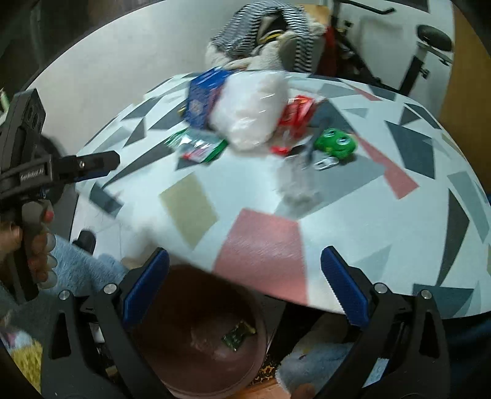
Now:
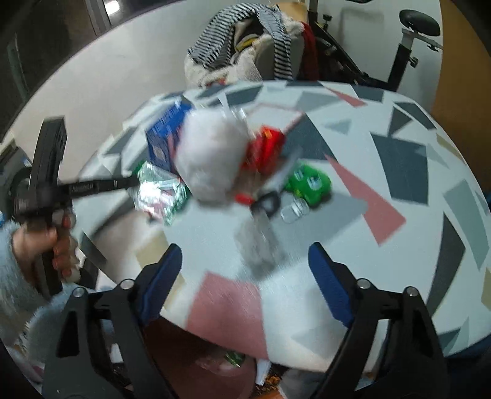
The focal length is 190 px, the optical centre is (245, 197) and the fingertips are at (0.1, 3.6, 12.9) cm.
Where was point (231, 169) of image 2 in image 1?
[271, 121]
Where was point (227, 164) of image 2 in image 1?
[269, 116]
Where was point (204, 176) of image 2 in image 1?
[247, 124]
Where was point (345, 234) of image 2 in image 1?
[369, 185]
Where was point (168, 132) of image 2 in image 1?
[212, 85]
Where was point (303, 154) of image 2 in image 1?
[328, 126]
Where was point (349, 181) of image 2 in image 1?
[369, 150]
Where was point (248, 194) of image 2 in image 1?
[283, 147]
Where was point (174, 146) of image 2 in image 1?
[213, 101]
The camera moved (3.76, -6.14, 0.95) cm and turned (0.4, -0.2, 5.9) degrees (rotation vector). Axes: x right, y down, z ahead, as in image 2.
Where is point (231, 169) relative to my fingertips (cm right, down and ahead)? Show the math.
In image 1: (271, 121)
Lens distortion: too large to triangulate
Estimated depth ≈ 20.1 cm
Right of the camera = (x - centre x) × depth / focal length = (231 - 245) × 20.1 / 190 = -1.5 cm
Down from the camera = (y - centre y) × depth / focal length = (169 - 197) × 20.1 / 190 = -3.0 cm
From the fingertips = (right, down, depth) - fingertips = (-1.5, -3.0, 20.1) - (0.1, 3.6, 12.9) = (-1.6, -6.6, 7.2) cm
Would closing now pinch that exact spot? no
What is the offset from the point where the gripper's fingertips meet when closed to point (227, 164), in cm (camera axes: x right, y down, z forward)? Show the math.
In image 1: (269, 116)
Lens distortion: too large to triangulate
Estimated depth ≈ 19.6 cm
Right of the camera = (x - centre x) × depth / focal length = (227 - 245) × 19.6 / 190 = -1.9 cm
Down from the camera = (y - centre y) × depth / focal length = (164 - 197) × 19.6 / 190 = -3.4 cm
From the fingertips = (right, down, depth) - fingertips = (-1.9, -3.4, 19.6) - (0.1, 3.6, 12.9) = (-2.0, -7.0, 6.7) cm
Would closing now pinch that exact spot? no
